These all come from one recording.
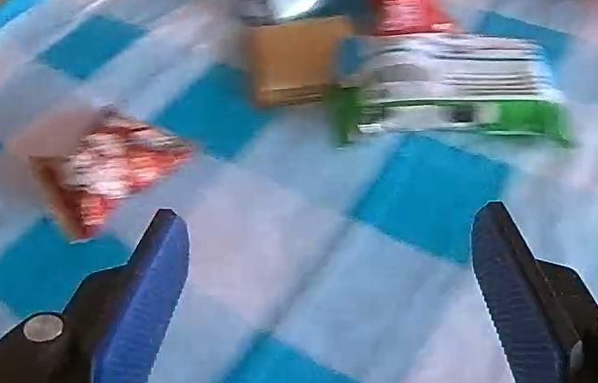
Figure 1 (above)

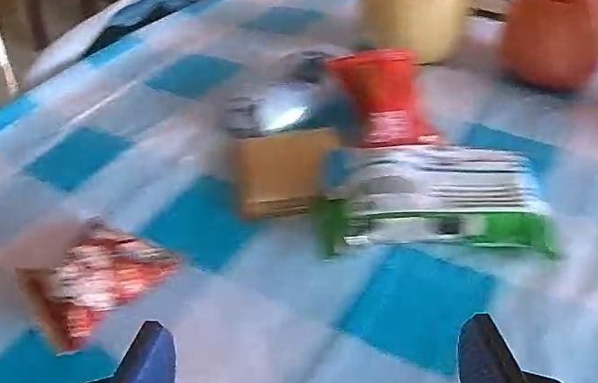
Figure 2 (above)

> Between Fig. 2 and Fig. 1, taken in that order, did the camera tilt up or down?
down
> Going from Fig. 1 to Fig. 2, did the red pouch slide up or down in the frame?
down
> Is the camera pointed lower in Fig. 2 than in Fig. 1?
no
